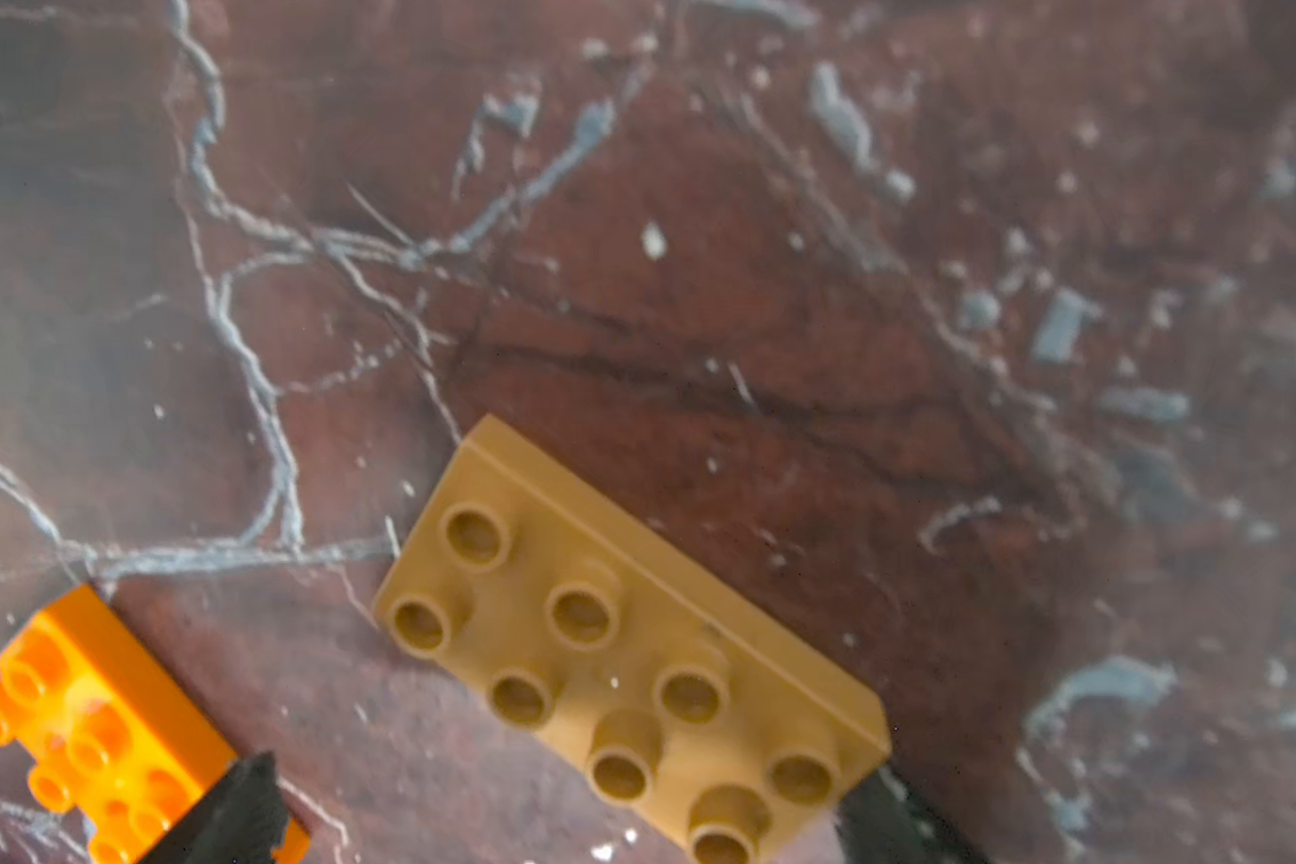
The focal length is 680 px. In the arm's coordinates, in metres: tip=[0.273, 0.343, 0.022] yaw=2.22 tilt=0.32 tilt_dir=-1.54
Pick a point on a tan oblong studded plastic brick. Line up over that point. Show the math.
Tan oblong studded plastic brick: pixel (634, 681)
Spot straight below the gripper: (562, 783)
Gap right in the image ≈ 0.010 m
Gap up in the image ≈ 0.018 m
Image right, in the arm's axes = (cos(yaw), sin(yaw)) = (cos(2.22), sin(2.22)) = (-0.605, 0.797)
Image up, in the arm's axes = (-sin(yaw), cos(yaw)) = (-0.797, -0.605)
Move = gap right · image right + gap up · image up = 0.010 · (-0.605, 0.797) + 0.018 · (-0.797, -0.605) = (-0.020, -0.003) m
Goal = tip + move = (0.273, 0.343) + (-0.020, -0.003) = (0.253, 0.340) m
Length of the move = √((-0.020)² + (-0.003)²) = 0.02022 m
Lined up already (within 0.02 m)? 0.02022 ≥ 0.02, so no
